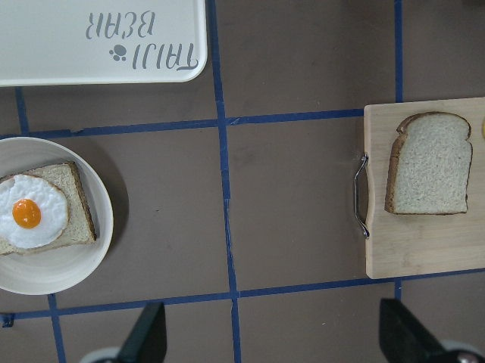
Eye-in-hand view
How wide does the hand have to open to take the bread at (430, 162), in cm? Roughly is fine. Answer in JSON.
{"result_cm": 11}

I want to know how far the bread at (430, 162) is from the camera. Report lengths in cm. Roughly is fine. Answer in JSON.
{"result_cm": 46}

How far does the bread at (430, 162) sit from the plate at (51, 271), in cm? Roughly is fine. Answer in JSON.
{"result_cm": 51}

